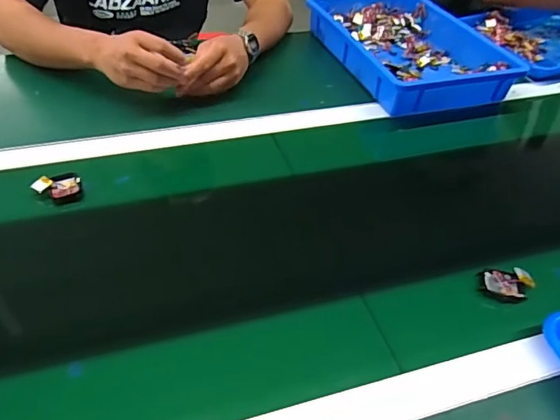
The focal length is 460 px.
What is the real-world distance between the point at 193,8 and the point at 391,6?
41.1cm

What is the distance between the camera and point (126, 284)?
937mm

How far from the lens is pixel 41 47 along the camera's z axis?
0.730 meters

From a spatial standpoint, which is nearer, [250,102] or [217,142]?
[217,142]

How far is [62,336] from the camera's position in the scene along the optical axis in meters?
0.871

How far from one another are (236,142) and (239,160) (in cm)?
2.8

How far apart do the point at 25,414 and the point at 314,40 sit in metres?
0.816

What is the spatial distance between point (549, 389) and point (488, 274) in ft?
0.444

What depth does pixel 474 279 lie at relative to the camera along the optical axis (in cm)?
52.1

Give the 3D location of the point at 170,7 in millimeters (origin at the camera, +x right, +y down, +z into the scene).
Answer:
(-227, -417, 980)

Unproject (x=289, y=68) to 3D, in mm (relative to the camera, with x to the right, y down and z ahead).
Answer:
(17, -260, 877)

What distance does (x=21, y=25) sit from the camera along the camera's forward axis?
0.733 metres

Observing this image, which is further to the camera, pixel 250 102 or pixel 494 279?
pixel 250 102

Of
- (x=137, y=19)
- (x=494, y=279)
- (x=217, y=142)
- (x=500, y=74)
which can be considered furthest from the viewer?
(x=137, y=19)

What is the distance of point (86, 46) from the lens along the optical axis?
68.5cm

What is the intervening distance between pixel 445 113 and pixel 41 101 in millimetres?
668

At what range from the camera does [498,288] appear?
19.87 inches

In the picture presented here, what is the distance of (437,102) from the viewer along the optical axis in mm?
748

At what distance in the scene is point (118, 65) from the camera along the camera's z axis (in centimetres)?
65.9

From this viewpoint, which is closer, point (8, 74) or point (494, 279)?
point (494, 279)

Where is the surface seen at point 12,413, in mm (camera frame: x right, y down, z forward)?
(-231, 176, 381)

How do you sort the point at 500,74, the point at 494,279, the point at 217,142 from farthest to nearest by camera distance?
1. the point at 500,74
2. the point at 217,142
3. the point at 494,279

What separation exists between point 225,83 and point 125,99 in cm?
20.4
